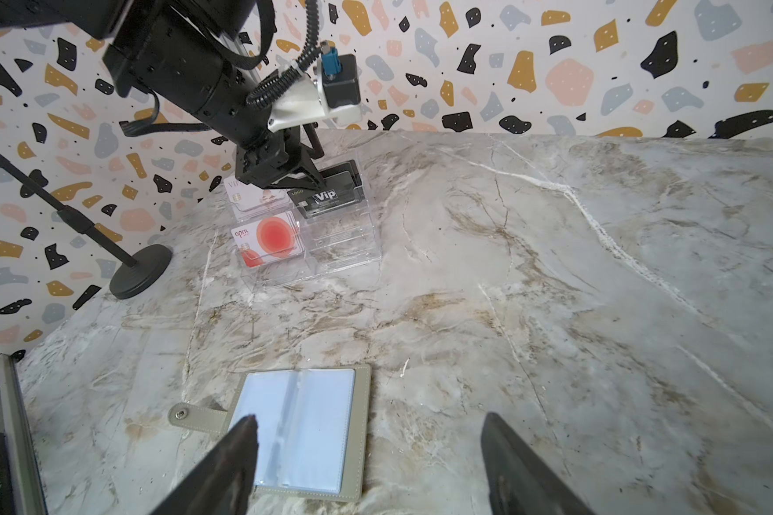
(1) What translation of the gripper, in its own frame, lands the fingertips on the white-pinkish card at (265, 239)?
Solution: The gripper should go 146 mm to the left, 67 mm down and 314 mm forward.
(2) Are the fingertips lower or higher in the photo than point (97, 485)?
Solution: The fingertips are higher in the photo.
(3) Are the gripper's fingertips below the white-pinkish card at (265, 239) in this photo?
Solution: Yes.
